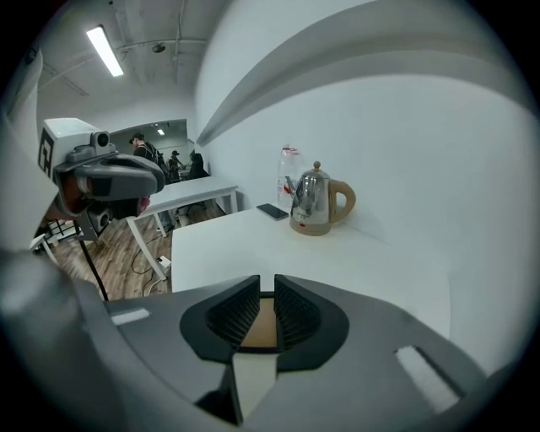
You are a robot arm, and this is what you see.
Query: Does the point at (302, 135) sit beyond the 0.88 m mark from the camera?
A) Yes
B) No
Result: B
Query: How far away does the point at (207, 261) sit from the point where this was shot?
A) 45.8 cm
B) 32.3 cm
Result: B
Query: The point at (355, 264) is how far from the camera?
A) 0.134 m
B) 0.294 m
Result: B
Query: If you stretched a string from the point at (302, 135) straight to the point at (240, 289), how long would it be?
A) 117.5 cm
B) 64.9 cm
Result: B
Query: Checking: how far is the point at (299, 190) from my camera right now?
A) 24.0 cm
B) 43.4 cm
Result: B
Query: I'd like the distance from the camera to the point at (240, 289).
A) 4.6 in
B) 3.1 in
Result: B
